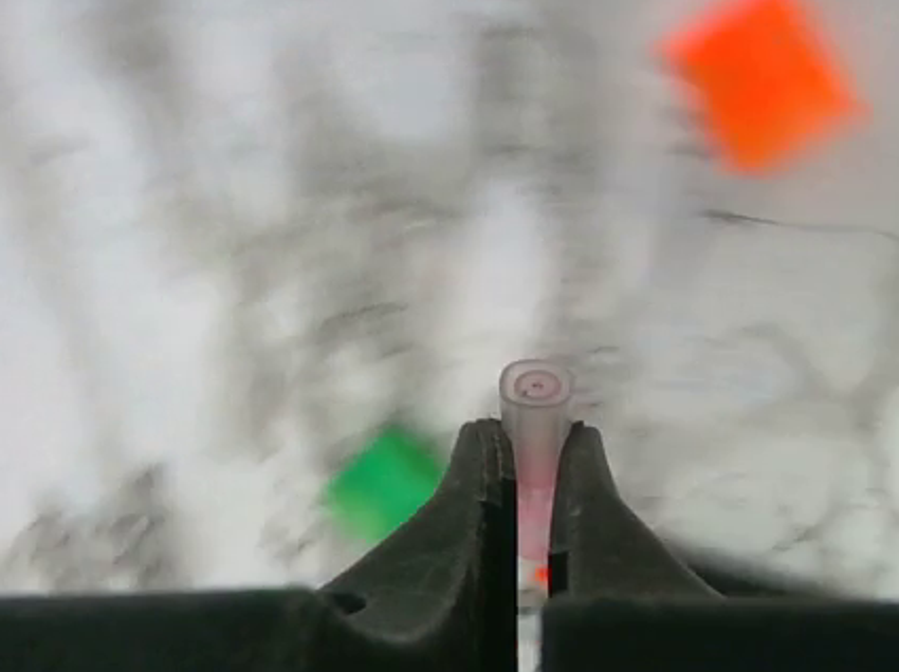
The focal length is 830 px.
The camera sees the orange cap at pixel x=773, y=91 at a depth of 16.5 cm.
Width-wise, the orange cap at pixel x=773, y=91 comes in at 2.7 cm.
